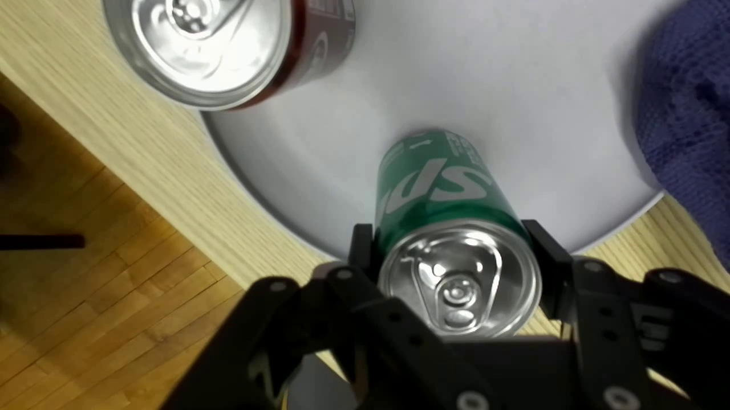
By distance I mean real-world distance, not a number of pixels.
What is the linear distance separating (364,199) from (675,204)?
0.173 m

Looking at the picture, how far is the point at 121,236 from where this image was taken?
45.10 inches

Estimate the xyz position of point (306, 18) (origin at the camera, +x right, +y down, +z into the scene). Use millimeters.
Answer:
(-18, -52, 119)

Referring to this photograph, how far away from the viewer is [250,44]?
0.115 meters

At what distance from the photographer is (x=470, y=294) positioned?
0.461ft

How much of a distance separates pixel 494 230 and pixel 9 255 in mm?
1512

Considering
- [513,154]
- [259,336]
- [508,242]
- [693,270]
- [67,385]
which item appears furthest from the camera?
[67,385]

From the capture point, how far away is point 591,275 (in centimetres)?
11.7

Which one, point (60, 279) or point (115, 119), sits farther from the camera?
point (60, 279)

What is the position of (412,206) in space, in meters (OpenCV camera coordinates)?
(0.015, 0.002, 0.148)

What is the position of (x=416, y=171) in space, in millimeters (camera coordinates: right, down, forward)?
(20, -12, 171)

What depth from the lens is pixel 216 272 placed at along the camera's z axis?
1.169 m

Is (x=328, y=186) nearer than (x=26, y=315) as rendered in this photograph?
Yes

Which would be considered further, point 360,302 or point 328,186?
point 328,186

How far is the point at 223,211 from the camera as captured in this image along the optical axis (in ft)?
0.839

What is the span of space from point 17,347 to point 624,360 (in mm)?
1770

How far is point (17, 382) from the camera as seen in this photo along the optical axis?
1.396 m

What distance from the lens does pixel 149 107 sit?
0.772 feet

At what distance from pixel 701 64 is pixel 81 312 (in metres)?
1.529

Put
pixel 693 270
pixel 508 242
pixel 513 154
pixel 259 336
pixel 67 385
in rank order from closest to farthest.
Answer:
1. pixel 259 336
2. pixel 508 242
3. pixel 513 154
4. pixel 693 270
5. pixel 67 385

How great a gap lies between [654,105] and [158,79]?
207mm

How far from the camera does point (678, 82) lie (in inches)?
6.97

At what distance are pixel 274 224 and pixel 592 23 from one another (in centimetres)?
20.1
